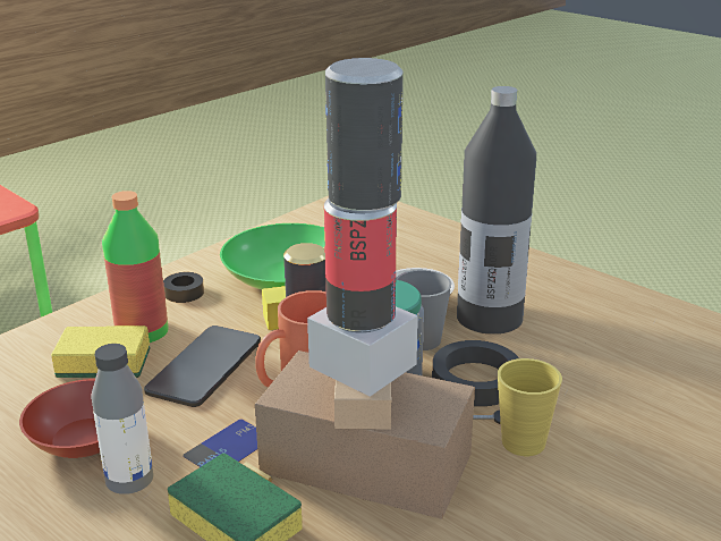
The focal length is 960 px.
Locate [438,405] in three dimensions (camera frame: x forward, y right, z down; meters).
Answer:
(0.949, 0.077, 0.134)

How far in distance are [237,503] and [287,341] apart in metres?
0.218

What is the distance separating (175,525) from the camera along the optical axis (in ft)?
3.039

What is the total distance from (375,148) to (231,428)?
40.8 cm

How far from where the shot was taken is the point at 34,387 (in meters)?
1.136

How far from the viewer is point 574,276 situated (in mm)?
1376

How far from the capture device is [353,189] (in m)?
0.826

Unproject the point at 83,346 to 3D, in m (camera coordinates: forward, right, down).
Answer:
(1.153, -0.334, 0.092)

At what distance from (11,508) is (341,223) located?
44.4 centimetres

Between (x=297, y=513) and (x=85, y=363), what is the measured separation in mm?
378

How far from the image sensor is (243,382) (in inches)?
44.96

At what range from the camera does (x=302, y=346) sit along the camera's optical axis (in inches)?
41.73

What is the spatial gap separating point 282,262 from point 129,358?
337 millimetres

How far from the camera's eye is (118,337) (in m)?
1.171

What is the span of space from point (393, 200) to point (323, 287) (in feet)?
1.096

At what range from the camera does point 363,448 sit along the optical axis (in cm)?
92.8

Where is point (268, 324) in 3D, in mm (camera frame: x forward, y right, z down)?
(1244, -120, 71)

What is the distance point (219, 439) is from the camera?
1.044 m
